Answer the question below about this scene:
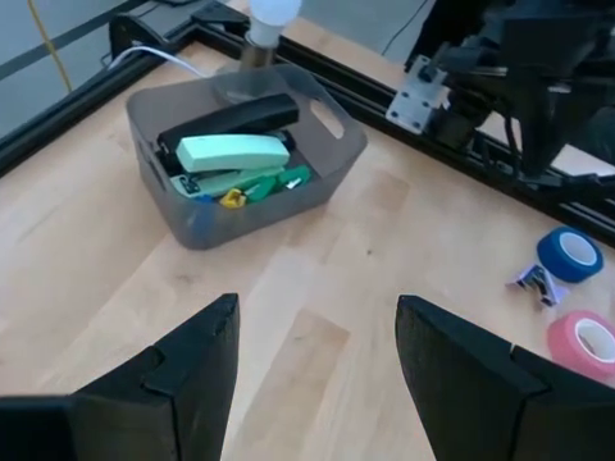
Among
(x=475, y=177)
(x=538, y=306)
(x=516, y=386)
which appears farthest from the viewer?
(x=475, y=177)

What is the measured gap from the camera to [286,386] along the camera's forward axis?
0.324 meters

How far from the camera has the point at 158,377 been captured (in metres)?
0.063

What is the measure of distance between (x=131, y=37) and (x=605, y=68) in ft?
1.595

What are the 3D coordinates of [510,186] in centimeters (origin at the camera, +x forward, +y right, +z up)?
(53.2, 25.0, 5.5)

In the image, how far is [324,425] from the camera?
0.315m

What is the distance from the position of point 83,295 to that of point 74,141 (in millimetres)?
178

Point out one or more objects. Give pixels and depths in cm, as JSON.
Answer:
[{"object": "green stapler", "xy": [235, 151], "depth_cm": 38.1}, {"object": "black stapler", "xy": [236, 115], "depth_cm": 40.6}]

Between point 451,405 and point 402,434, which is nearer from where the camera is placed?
point 451,405

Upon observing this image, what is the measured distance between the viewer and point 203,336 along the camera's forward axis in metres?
0.079

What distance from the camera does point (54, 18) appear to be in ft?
6.103

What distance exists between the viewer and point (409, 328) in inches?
3.86

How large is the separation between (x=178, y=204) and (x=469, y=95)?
0.363 metres

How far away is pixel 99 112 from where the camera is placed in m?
0.438

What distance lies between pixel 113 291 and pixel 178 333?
28.5 cm

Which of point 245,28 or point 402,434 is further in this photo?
point 245,28

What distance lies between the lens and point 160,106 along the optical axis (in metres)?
0.378

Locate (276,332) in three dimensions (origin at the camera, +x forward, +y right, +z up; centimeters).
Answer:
(34.8, -2.7, -8.6)
